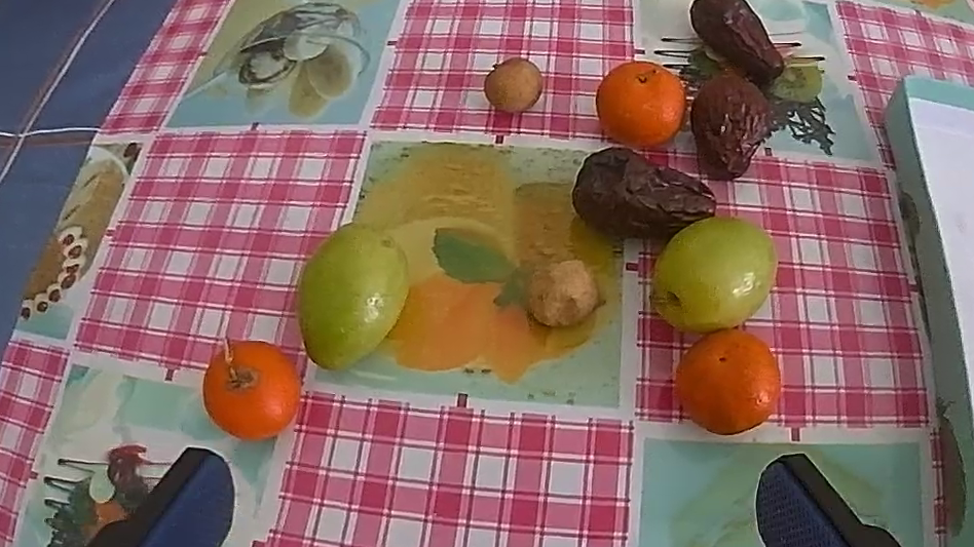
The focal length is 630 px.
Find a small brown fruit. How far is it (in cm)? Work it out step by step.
Pixel: (561, 294)
Edge pixels: (527, 302), (597, 285)
Apparent span = √((597 − 527)² + (302 − 285)²) = 72 px
True span ≈ 2.5 cm
Distance = focal length × true span ÷ apparent span = 630 × 2.5 ÷ 72 = 21.9 cm
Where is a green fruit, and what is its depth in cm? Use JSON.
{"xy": [715, 271], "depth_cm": 20.1}
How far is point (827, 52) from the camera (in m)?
0.293
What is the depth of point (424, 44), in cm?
31.2
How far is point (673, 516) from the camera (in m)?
0.195
